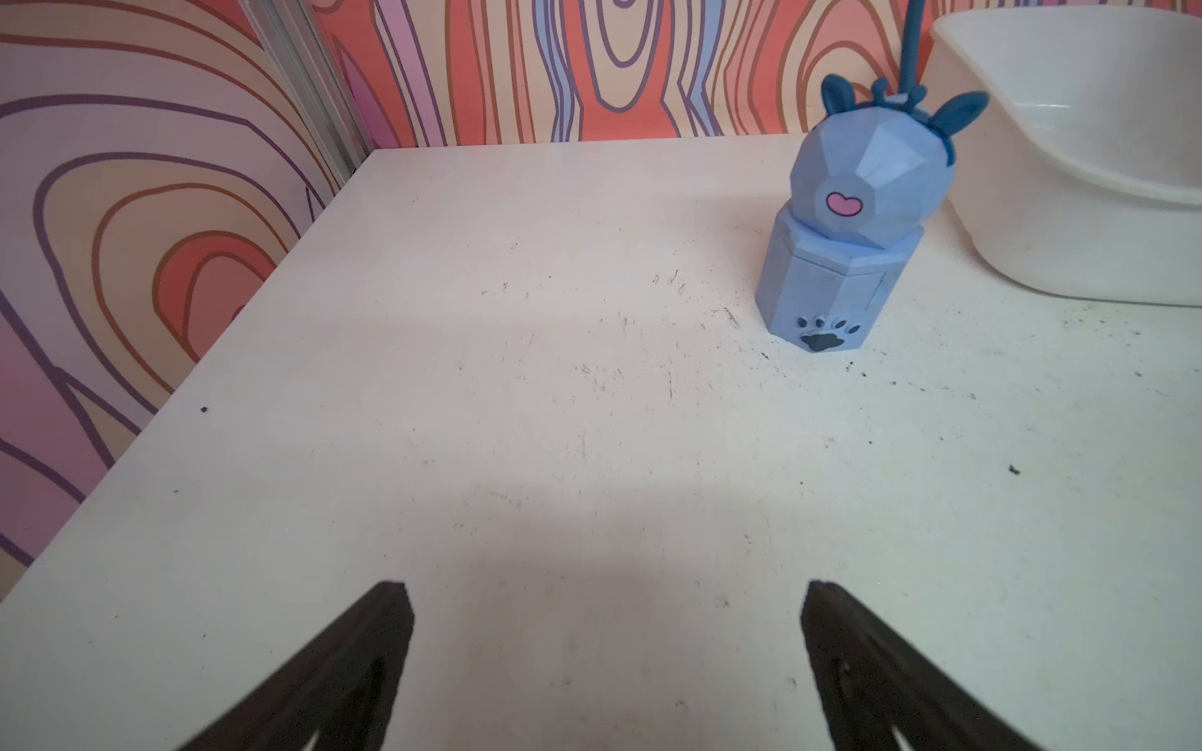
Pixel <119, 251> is 41 millimeters above the table.
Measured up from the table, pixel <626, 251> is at 0 millimeters.
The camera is 171 millimeters above the table.
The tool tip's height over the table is 65 millimeters.
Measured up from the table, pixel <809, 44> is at 50 millimeters.
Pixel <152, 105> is 86 millimeters above the table.
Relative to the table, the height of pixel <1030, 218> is 36 millimeters.
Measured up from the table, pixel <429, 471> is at 0 millimeters.
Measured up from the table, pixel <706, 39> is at 58 millimeters.
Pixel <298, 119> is 33 millimeters above the table.
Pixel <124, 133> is 82 millimeters above the table.
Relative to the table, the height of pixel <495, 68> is 48 millimeters.
